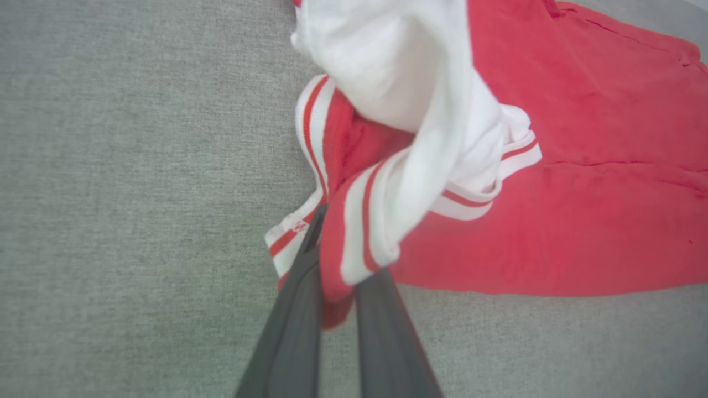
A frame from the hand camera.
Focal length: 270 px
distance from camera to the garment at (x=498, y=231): 0.152 m.
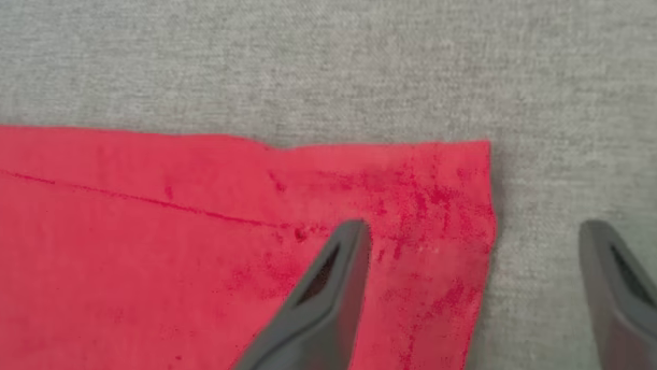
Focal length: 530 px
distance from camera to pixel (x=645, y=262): 0.100 m.
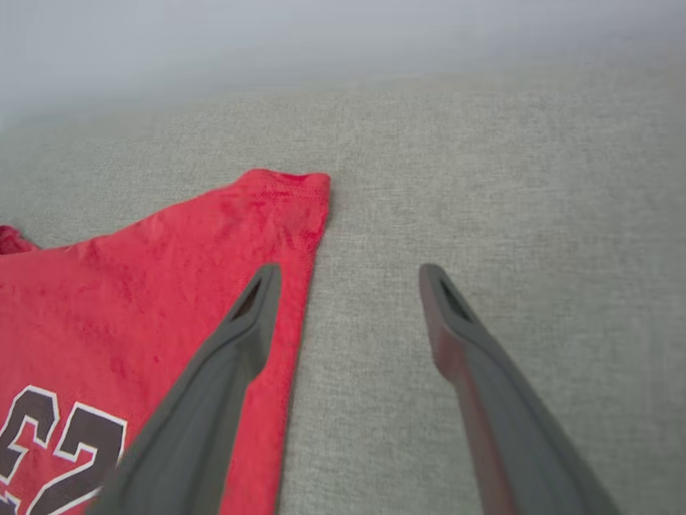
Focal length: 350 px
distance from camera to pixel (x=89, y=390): 0.203 m.
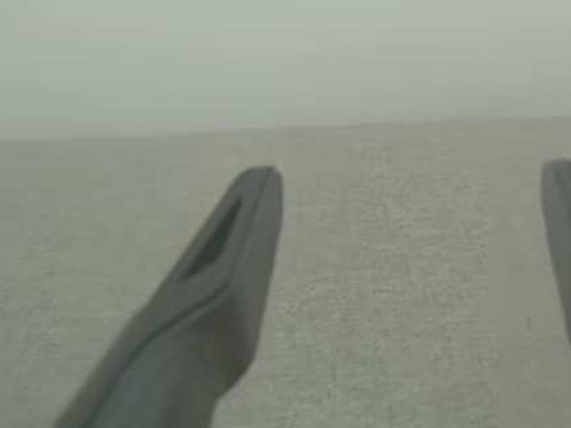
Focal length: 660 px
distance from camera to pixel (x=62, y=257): 0.359 m.
